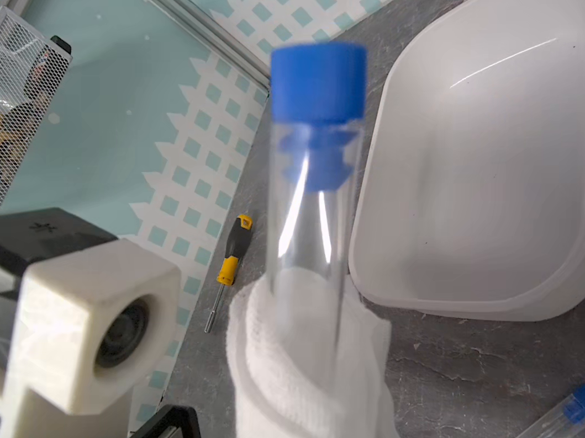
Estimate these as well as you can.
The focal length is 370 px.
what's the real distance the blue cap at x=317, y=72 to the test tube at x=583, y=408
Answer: 239 millimetres
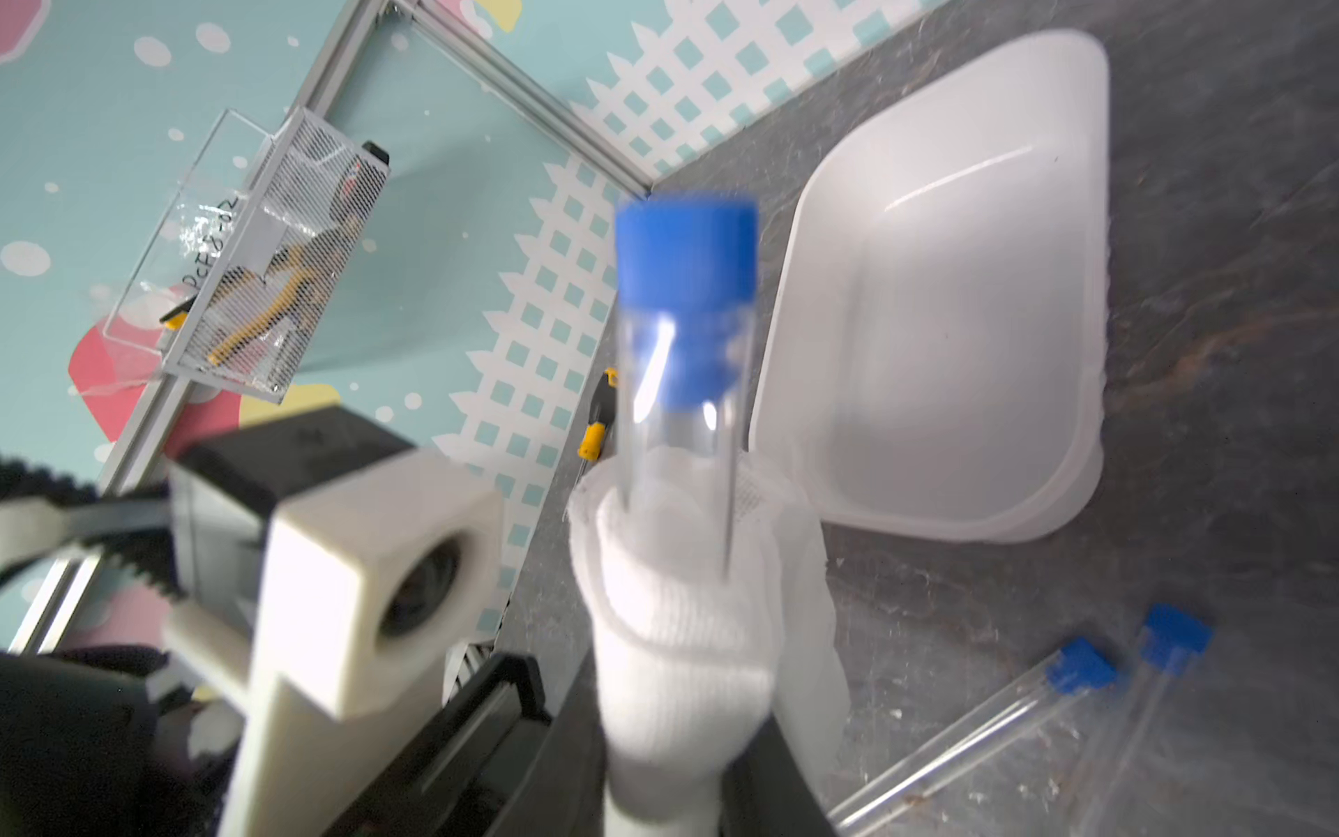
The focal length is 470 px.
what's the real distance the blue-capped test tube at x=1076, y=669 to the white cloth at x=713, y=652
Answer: 217 millimetres
